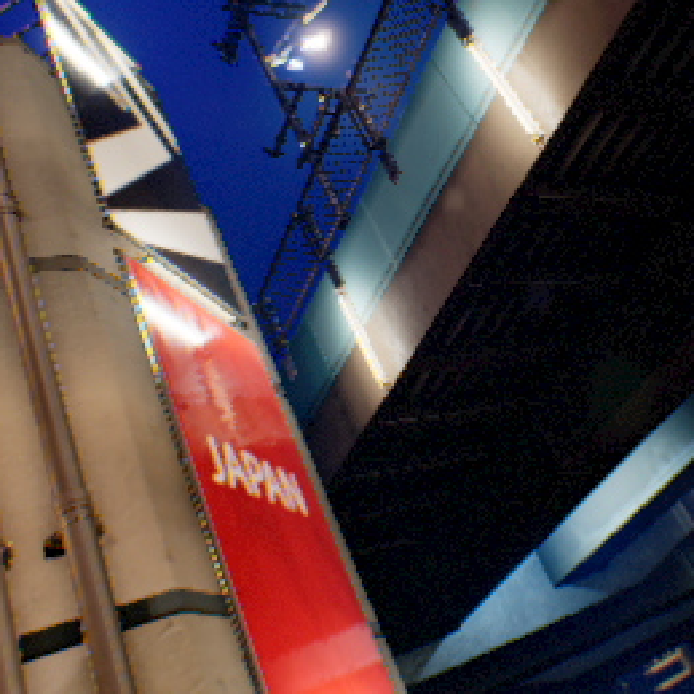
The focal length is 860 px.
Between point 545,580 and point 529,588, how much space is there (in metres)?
0.62

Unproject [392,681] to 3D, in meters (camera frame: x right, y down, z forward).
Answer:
(0.53, 3.13, 8.69)

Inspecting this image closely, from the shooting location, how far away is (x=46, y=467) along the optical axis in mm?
6492

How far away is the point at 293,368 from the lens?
1611 centimetres

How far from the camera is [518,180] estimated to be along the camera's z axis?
1016cm

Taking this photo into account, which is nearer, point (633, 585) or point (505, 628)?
point (505, 628)

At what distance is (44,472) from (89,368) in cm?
92

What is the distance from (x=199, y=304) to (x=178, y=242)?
914 millimetres

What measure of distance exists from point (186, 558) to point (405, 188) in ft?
23.3

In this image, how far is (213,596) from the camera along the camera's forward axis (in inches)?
261

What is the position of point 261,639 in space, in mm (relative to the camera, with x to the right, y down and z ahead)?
(-541, 2077, 6775)

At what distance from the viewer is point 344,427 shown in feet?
48.6

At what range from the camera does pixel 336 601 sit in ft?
27.8

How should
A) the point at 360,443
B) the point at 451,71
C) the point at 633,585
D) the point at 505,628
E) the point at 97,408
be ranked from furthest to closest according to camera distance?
the point at 633,585
the point at 505,628
the point at 360,443
the point at 451,71
the point at 97,408

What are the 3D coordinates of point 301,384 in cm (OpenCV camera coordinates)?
(-67, 58, 1597)

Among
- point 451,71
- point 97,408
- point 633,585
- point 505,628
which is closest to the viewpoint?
point 97,408

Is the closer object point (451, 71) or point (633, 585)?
point (451, 71)

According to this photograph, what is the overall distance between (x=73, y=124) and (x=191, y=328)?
2470 mm

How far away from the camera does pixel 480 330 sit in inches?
539

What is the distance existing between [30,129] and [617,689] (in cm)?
6460

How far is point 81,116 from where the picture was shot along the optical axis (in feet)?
30.6

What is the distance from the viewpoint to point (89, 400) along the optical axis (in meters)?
6.89

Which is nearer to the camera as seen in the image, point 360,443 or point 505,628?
point 360,443
